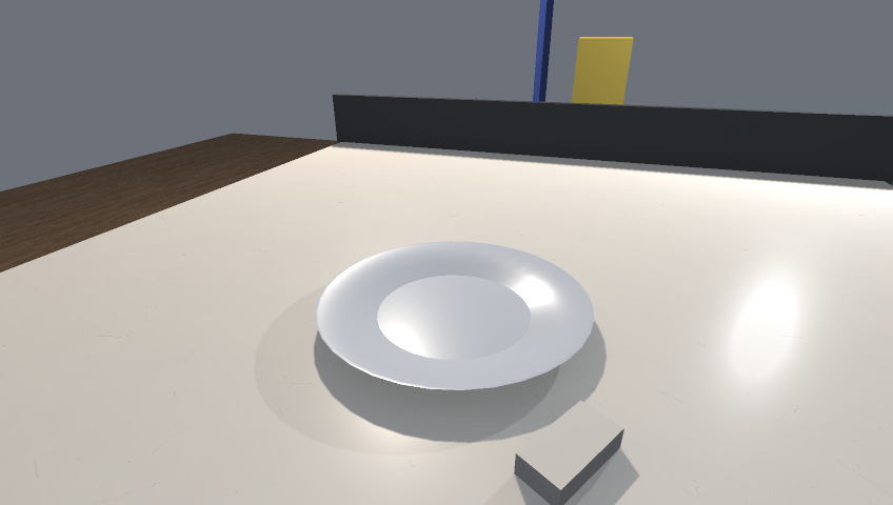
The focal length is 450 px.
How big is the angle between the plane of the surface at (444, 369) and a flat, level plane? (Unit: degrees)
19

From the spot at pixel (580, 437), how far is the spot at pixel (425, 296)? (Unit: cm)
20.9

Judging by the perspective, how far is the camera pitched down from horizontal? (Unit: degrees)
25

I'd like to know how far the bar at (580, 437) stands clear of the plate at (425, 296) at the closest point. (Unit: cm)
2.9

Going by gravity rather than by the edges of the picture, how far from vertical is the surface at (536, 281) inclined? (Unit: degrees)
71

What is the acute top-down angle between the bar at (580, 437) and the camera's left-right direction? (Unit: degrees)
41

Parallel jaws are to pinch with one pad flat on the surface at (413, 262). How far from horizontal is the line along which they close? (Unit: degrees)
71

